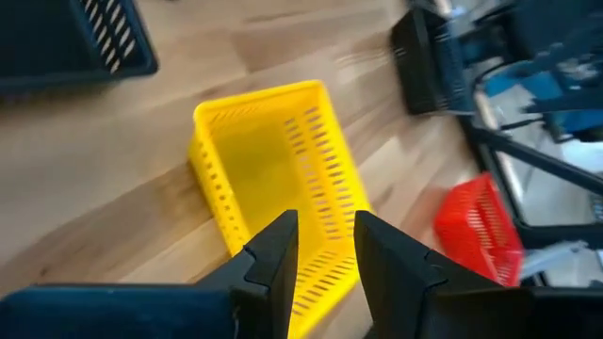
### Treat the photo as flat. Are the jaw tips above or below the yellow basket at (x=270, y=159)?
Below.

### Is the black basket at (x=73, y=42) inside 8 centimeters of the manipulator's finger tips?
No.

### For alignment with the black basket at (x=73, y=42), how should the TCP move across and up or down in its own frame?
Left 15.2 centimeters, up 6.7 centimeters.

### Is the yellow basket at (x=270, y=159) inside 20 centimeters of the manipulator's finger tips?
Yes.

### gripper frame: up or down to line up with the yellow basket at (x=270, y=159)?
Down.

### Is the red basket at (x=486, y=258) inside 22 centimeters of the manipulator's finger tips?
No.

